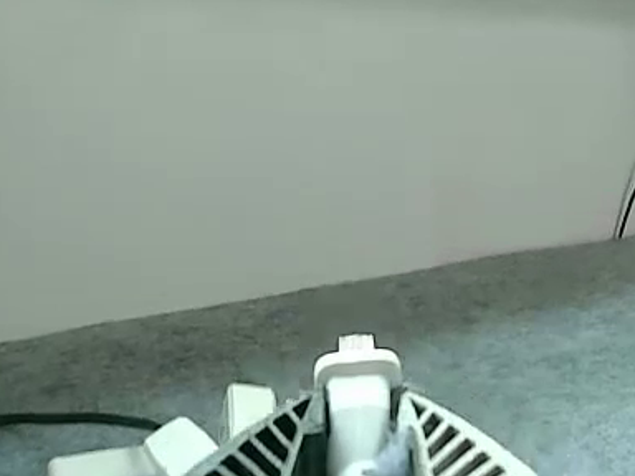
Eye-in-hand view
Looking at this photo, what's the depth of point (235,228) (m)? about 0.501 meters
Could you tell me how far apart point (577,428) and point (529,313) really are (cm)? about 15.3 centimeters
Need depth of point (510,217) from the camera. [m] about 0.624 meters
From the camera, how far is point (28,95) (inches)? about 16.4 inches
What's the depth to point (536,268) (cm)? about 61.3 centimeters
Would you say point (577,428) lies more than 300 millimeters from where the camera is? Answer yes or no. yes
